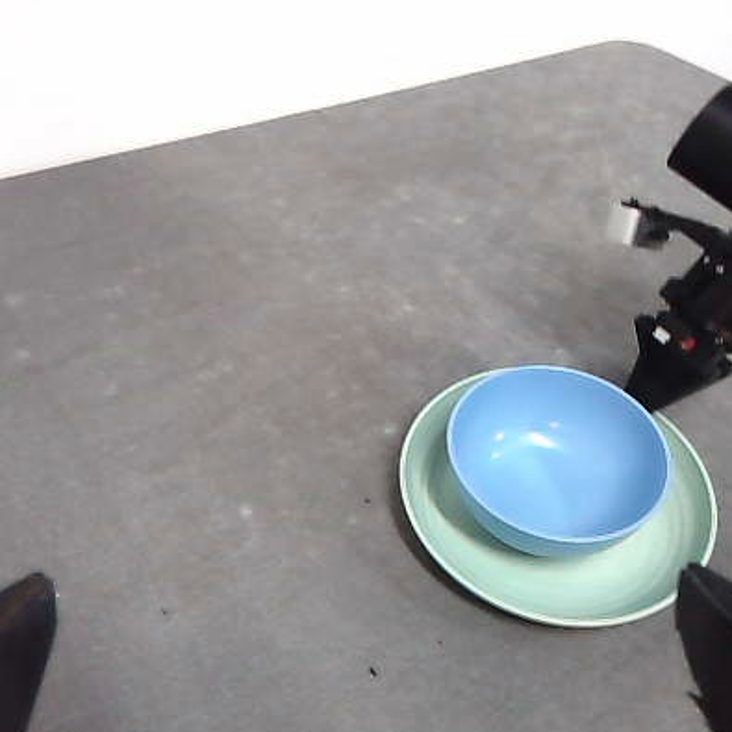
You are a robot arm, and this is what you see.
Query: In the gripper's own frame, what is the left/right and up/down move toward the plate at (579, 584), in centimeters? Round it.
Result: 12 cm to the right and 22 cm down
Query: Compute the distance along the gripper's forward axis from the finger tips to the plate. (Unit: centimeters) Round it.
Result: 33 cm
